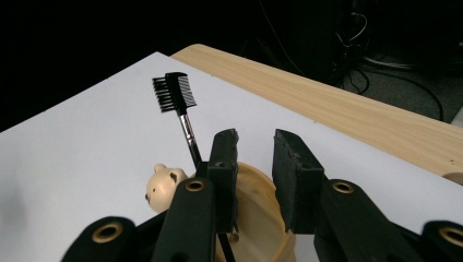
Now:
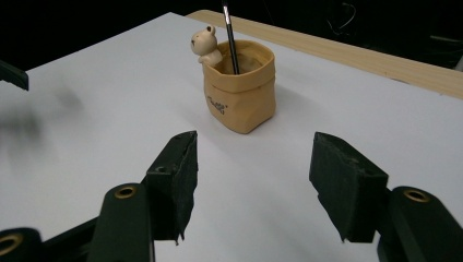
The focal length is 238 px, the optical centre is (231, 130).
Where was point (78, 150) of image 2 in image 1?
out of view
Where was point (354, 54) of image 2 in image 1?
[396, 120]
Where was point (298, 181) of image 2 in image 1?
out of view
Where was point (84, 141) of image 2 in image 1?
out of view
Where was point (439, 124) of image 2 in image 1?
out of view
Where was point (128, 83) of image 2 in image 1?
[91, 174]
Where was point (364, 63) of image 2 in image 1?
[415, 140]
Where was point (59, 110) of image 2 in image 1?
out of view
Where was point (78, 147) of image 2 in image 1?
out of view
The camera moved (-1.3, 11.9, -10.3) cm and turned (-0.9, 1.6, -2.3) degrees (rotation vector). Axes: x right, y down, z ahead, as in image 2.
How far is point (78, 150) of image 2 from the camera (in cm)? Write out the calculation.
Match in image 1: out of view, so can't triangulate
Estimated depth ≈ 29.2 cm
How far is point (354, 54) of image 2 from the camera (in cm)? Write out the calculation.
Match in image 1: (396, 120)
Lens distortion: small
Corrected for the turn = (396, 120) rotated by (0.9, -1.6, 2.3) degrees = (387, 123)
Parallax in y = 123 - 54 = 69 px
Pixels from centre = 123 - 130 = -7 px
Depth = (focal length * move down - pixels from centre * move ahead) / parallax = (238 * 11.9 - (-7) * (-10.3)) / 69 = (2832.2 - 72.1) / 69 = 2760.1 / 69 = 40.0 cm
